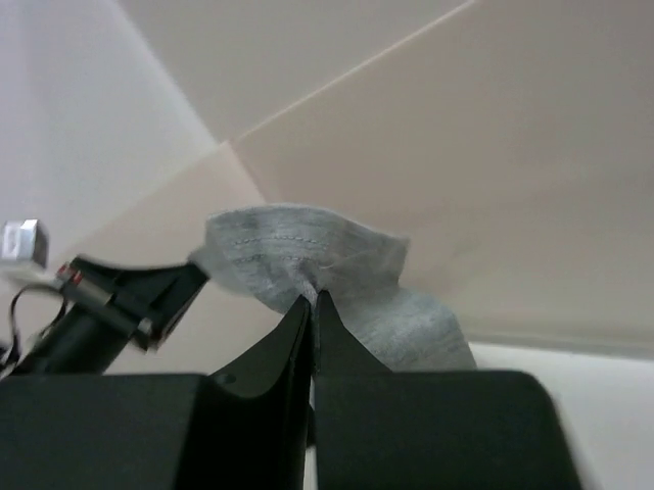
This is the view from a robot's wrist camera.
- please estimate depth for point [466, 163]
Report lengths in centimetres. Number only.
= 54.4
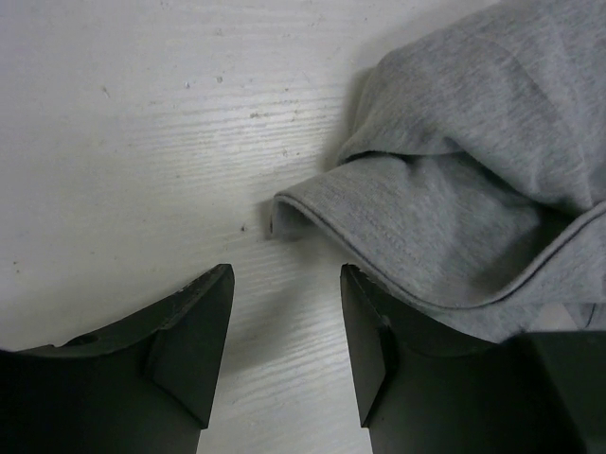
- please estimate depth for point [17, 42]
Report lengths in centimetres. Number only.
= 12.6
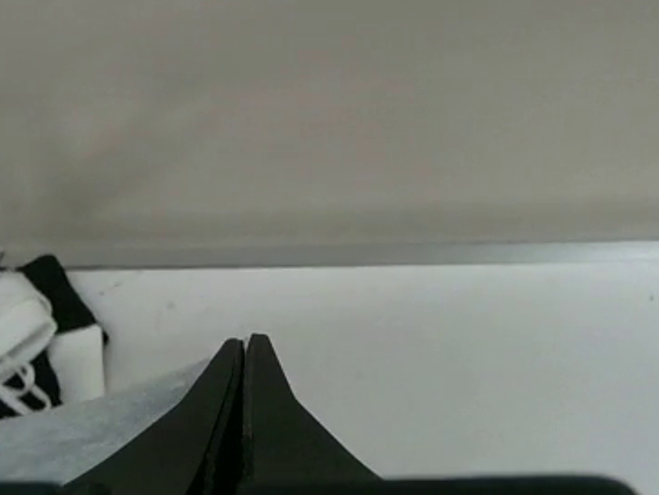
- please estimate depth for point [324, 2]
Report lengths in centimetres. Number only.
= 48.8
